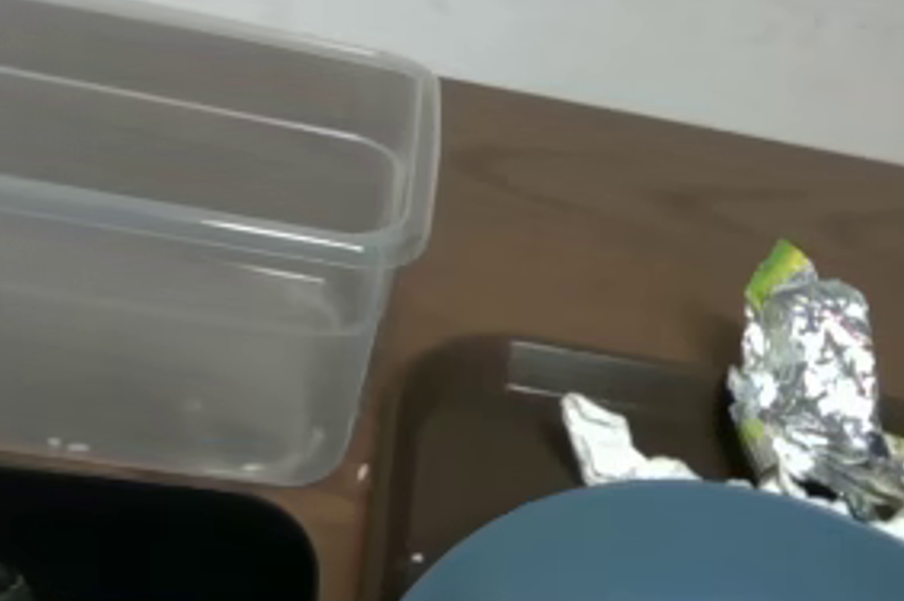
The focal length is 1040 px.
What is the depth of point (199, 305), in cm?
27.8
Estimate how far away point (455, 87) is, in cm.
61.3
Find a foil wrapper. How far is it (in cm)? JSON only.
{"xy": [803, 385], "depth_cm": 36.4}
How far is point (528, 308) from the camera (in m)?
0.44
